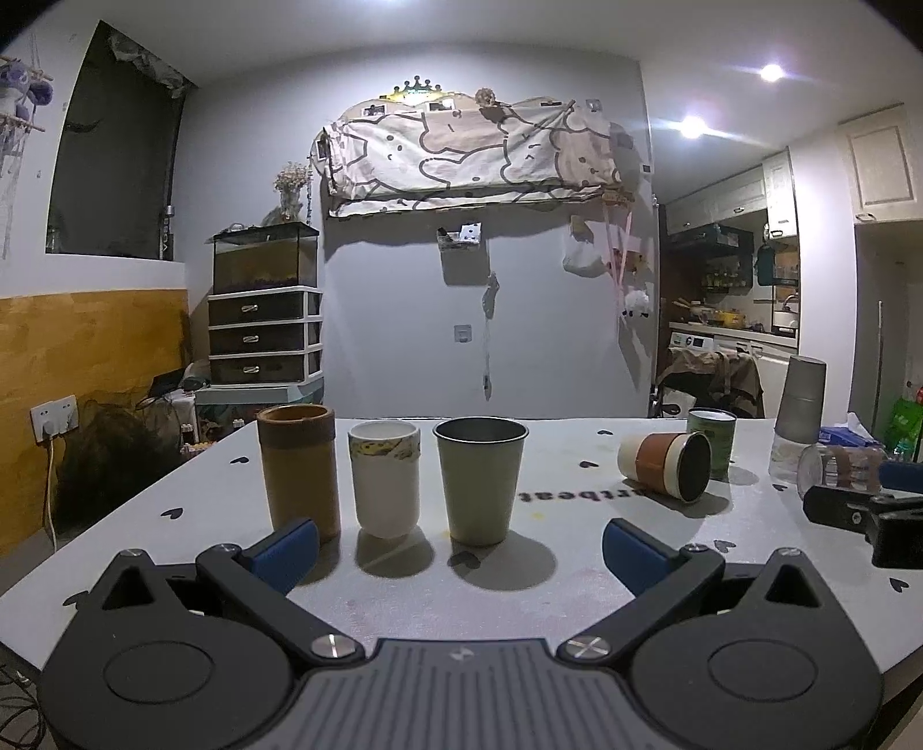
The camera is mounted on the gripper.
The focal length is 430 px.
How is the brown cylinder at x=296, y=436 positioned relative to the camera? Give its x, y, z in centimeters, where the axes are x right, y down, z forward. -> (-13.7, 1.2, 34.2)
Determine the vector, in centimeters, from the camera's origin to the white paper cup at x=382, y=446, with components along x right, y down, z forward. -> (-6.5, 2.1, 35.3)
